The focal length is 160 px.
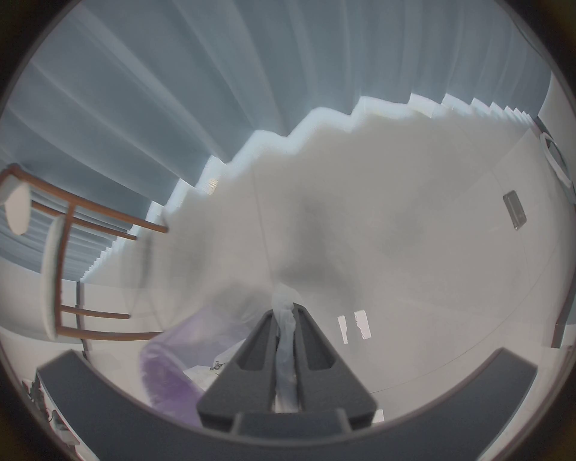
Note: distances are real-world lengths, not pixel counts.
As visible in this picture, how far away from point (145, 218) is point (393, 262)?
97.8cm

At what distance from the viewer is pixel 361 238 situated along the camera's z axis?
32.7cm

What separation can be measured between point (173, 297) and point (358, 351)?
0.595 metres

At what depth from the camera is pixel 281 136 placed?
0.439m

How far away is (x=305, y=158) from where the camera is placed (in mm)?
422

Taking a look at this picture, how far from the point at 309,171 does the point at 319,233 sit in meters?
0.178

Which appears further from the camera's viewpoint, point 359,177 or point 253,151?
point 253,151

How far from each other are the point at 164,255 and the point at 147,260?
0.540 feet

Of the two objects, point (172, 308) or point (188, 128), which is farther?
point (172, 308)

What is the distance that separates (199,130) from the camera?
1.108 feet

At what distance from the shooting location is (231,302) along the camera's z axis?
386mm

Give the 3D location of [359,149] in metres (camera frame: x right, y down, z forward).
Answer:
(0.200, -0.225, 0.375)

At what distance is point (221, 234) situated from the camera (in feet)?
1.478

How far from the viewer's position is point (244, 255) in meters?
0.409

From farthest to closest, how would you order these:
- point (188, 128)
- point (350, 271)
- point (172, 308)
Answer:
point (172, 308) → point (188, 128) → point (350, 271)

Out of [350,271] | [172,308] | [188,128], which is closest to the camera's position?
[350,271]

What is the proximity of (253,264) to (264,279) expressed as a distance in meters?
0.049

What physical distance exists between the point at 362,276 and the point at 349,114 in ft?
1.581

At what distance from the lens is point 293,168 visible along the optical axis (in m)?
0.427

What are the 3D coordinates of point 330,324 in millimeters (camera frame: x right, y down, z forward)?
(94, 206, 303)

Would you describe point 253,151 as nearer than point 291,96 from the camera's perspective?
No

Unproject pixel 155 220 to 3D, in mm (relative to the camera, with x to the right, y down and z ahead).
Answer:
(-631, -51, 600)

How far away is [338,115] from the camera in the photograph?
0.421 metres
